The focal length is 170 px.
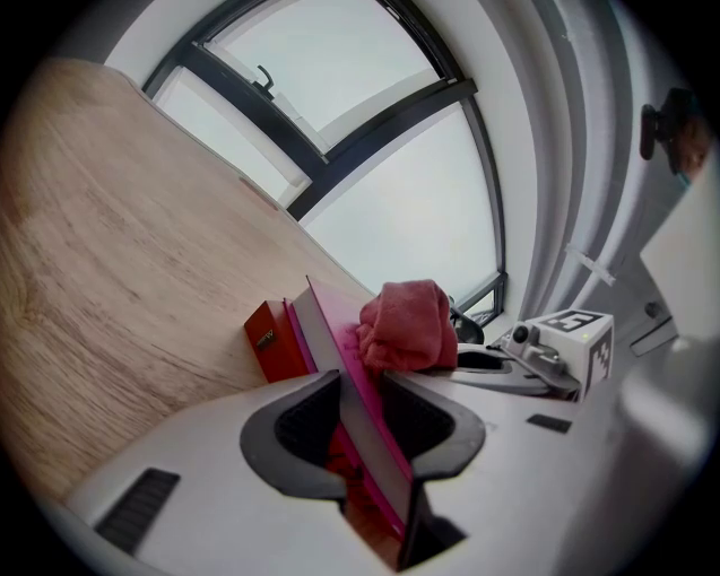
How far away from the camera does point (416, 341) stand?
0.096 meters

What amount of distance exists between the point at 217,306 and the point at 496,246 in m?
1.807

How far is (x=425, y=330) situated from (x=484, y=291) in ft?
6.211

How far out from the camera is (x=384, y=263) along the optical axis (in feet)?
3.555

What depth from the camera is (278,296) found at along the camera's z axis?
18.6cm

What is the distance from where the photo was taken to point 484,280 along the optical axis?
1523 millimetres

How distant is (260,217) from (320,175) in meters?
0.472

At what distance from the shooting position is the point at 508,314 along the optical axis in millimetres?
1858

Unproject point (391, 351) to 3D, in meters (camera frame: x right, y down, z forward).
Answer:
(0.019, 0.039, 0.100)

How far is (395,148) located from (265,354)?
36.99 inches

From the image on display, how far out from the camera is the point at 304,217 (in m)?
0.708

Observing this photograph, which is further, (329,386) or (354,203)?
(354,203)

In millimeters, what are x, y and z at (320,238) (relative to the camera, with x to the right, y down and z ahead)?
(-211, -263, 877)

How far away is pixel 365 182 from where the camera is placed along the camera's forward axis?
75.6 cm

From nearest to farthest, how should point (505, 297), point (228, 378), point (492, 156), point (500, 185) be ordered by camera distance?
1. point (228, 378)
2. point (492, 156)
3. point (500, 185)
4. point (505, 297)

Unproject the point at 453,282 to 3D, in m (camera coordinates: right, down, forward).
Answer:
(0.826, -0.045, 1.397)

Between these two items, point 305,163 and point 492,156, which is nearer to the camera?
point 305,163

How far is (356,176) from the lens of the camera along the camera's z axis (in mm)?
714

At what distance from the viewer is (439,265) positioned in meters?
1.221

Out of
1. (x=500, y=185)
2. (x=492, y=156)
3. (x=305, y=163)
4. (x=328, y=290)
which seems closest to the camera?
(x=328, y=290)

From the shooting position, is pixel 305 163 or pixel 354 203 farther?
pixel 354 203

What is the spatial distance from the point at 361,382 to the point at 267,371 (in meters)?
0.068

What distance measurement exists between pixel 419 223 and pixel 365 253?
381mm
